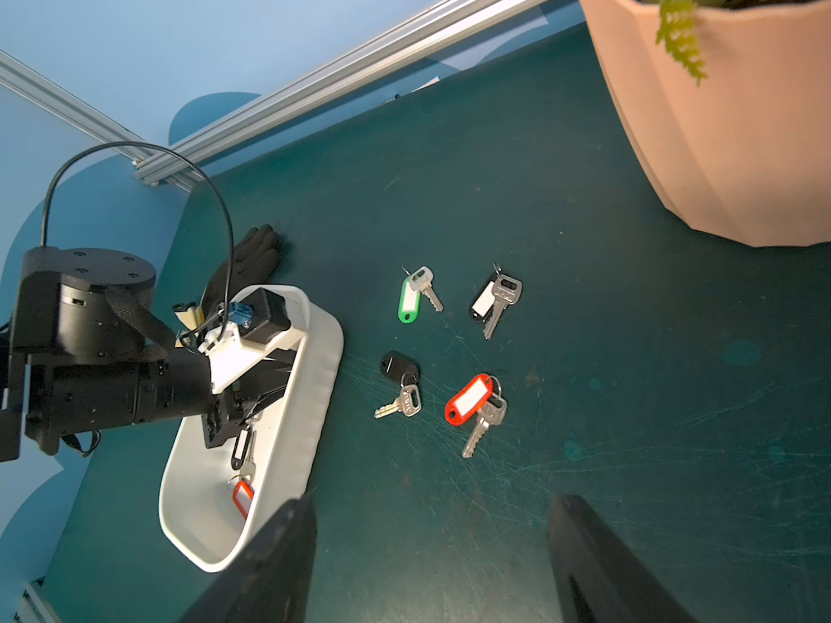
Prompt: left shift needed to align gripper with the black-tagged key at (398, 368)? (Y/N)
Response: Y

Prompt: Operator check: the red-tagged key at (466, 403) left or right of TCP?
Response: Right

Prompt: How far does the TCP still need to travel forward to reach the level of the green-tagged key at (409, 295)?
Response: About 29.3 centimeters

Prompt: Along the tool's pointing axis, how far past the tip is the red-tagged key at (466, 403)?
Response: About 18.9 centimeters

